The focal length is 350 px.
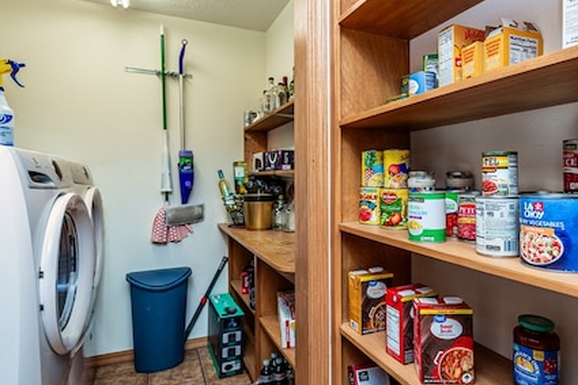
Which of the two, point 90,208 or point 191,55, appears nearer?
point 90,208

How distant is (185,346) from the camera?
2766 mm

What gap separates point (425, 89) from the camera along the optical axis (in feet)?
2.64

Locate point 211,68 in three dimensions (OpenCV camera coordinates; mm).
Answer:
(-581, -976, 2732)

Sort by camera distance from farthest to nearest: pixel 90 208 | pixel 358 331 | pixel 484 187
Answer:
pixel 90 208 → pixel 358 331 → pixel 484 187

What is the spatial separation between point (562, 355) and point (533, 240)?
393mm

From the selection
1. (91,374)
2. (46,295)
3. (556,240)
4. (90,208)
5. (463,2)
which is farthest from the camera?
(91,374)

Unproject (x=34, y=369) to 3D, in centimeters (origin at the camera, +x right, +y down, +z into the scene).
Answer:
(-74, 52, 122)

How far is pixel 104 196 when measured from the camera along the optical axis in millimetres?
2583

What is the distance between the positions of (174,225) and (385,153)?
204 cm

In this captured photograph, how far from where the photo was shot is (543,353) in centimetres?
67

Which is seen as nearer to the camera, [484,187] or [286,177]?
[484,187]

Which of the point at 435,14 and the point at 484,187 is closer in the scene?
the point at 484,187

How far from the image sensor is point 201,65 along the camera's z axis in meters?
2.71

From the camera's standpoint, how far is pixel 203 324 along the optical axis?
9.29 ft

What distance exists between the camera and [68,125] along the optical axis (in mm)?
2506

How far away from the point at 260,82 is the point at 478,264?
2548mm

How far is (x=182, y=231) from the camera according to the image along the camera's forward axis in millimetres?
2739

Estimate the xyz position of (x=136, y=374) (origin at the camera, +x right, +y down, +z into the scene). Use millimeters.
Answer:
(-940, 1142, 2522)

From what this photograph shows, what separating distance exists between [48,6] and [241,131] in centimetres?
147

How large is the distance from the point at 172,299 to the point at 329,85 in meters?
1.96

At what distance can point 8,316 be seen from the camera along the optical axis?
3.79 ft

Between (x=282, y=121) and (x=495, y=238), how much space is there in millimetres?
1898
